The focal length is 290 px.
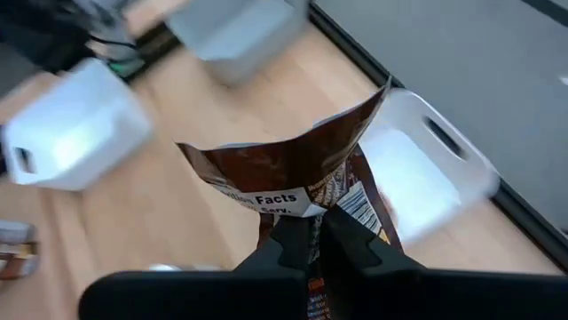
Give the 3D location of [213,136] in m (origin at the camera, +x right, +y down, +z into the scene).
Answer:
(-0.113, -0.039, 0.454)

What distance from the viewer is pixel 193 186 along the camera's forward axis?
0.43 m

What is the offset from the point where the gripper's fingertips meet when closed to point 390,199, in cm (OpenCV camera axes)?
(12.1, 2.9, 24.5)

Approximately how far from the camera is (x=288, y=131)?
1.388 feet

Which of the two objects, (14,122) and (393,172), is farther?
(14,122)

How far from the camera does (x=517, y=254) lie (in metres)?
0.30

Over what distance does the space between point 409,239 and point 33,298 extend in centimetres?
55.7

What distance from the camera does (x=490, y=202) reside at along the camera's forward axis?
32.6 cm

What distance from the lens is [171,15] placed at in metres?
0.46

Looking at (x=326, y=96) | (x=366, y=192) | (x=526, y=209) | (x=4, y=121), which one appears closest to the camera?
(x=366, y=192)

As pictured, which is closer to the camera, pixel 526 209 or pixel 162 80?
pixel 526 209

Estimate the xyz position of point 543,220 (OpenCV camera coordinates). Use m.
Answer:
(0.269, 0.061, 0.295)

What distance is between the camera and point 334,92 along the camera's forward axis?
425 mm

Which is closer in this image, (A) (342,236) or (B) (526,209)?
(A) (342,236)

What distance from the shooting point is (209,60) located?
409 mm

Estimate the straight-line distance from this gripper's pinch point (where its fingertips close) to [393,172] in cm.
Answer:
28.6

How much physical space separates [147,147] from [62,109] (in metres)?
0.17

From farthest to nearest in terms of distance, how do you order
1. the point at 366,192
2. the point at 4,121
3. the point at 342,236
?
the point at 4,121
the point at 366,192
the point at 342,236

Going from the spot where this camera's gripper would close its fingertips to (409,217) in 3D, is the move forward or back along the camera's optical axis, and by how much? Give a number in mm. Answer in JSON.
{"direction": "forward", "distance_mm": 232}

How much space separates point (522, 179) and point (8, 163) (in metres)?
0.86

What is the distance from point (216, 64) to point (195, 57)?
0.13m

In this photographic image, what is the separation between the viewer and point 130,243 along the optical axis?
16.87 inches

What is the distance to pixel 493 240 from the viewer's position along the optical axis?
0.31m

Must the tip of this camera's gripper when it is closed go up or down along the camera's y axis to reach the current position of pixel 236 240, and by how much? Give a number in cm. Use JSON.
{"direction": "down", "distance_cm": 8.9}

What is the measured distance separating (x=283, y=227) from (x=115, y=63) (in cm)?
58.2

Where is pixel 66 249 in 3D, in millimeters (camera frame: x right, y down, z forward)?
(-349, 141, 453)
